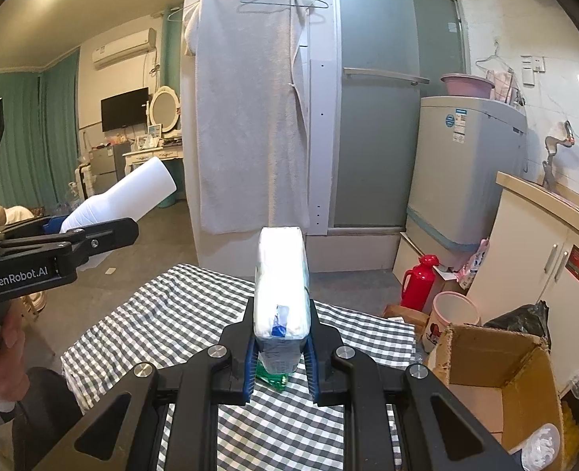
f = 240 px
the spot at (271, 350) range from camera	8.4 cm
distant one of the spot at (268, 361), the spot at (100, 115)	the spot at (100, 115)
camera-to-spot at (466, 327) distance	27.5 cm
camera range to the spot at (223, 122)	99.2 cm
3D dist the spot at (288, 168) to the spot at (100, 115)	286.9 cm
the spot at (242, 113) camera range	98.9 cm
